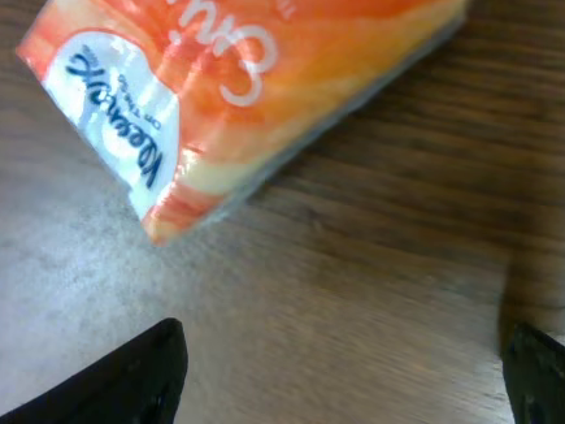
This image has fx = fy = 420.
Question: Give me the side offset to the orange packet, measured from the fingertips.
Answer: Left by 0.023 metres

